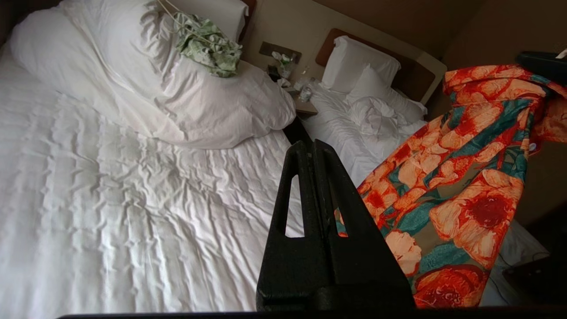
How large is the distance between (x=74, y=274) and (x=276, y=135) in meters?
1.002

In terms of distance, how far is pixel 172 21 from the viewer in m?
1.038

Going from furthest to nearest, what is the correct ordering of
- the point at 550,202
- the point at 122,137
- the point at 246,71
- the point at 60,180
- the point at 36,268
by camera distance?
the point at 550,202
the point at 246,71
the point at 122,137
the point at 60,180
the point at 36,268

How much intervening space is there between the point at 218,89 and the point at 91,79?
449 mm

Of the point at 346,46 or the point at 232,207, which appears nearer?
the point at 232,207

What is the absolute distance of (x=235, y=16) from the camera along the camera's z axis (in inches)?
61.91

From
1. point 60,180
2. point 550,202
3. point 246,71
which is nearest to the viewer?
point 60,180

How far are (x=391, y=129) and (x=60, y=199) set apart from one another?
1.754 meters

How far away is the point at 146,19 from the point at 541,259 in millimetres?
1877

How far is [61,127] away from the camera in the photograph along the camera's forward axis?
942mm

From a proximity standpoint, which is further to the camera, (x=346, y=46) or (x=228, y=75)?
(x=346, y=46)

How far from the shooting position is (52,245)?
2.223 feet

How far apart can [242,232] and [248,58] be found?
1515 millimetres

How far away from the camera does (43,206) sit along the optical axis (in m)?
0.736

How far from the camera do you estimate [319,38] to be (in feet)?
7.154

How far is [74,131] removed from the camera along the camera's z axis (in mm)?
953

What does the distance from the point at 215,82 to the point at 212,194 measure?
43.2 centimetres

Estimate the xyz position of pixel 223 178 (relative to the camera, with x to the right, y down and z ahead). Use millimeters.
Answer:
(-229, 61, 1090)

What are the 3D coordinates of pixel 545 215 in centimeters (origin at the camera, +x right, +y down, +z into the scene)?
(226.5, 46.0, 241.1)

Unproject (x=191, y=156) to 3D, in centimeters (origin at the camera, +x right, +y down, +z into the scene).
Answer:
(-35.5, -2.4, 111.0)

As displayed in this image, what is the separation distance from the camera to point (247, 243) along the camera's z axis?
2.990ft

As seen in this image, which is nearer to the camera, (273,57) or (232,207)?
(232,207)

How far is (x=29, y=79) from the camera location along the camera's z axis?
40.46 inches
